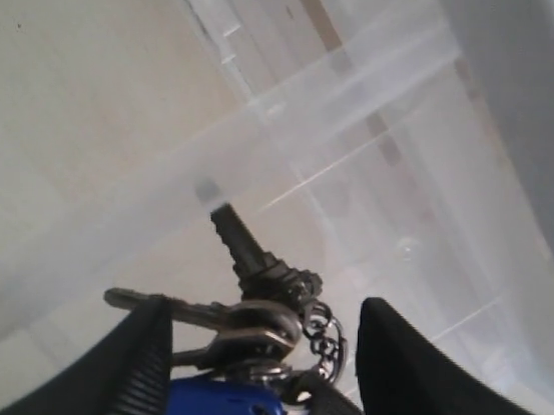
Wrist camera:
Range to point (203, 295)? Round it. 29 centimetres
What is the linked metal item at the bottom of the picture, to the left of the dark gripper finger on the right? It is a small metal chain.
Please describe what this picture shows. A bunch of keys with a chain and a blue item lies between two dark gripper fingers, near a translucent plastic wall or edge and a pale surface.
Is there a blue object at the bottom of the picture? Yes, there is.
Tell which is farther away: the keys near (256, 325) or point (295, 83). point (295, 83)
